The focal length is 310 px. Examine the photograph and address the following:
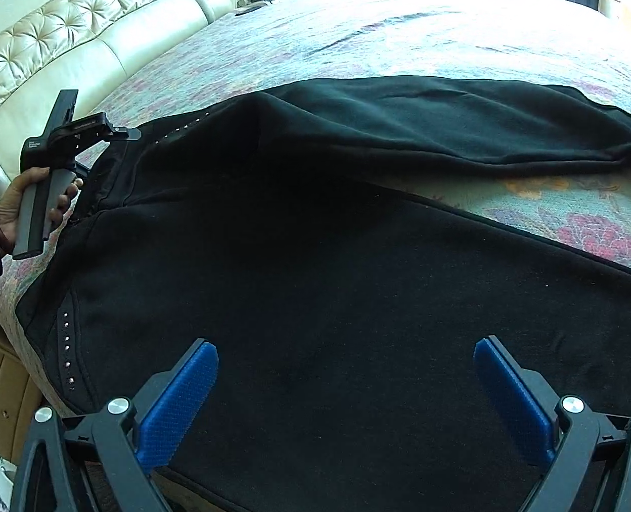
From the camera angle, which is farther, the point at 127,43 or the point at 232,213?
the point at 127,43

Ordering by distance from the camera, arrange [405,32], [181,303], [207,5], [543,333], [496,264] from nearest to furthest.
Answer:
1. [543,333]
2. [496,264]
3. [181,303]
4. [405,32]
5. [207,5]

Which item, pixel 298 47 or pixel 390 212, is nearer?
pixel 390 212

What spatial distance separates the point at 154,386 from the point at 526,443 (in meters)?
0.109

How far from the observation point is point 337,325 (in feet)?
0.518

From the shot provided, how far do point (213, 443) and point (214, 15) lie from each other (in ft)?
6.224

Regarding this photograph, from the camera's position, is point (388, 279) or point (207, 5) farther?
point (207, 5)

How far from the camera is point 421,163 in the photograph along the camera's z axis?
204 mm

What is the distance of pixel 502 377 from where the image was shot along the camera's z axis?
0.079m

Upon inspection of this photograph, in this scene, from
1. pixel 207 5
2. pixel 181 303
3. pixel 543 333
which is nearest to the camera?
pixel 543 333

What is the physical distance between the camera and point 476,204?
0.187 m

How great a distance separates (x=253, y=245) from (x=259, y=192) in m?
0.050

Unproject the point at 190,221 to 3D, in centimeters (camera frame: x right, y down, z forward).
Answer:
(-10.2, -2.7, 23.7)

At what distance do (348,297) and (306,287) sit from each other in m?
0.026

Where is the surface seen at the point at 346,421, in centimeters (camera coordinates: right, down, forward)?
(1.3, 7.8, 13.1)

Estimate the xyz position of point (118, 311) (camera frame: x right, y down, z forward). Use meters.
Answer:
(-0.154, 0.043, 0.203)

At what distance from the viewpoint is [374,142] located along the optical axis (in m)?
0.201

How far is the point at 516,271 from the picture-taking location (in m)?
0.151

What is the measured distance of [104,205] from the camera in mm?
300

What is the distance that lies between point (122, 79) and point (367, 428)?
4.666 feet

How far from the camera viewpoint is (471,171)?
0.200 metres

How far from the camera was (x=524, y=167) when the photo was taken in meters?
0.188

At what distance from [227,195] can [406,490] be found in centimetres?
23.4
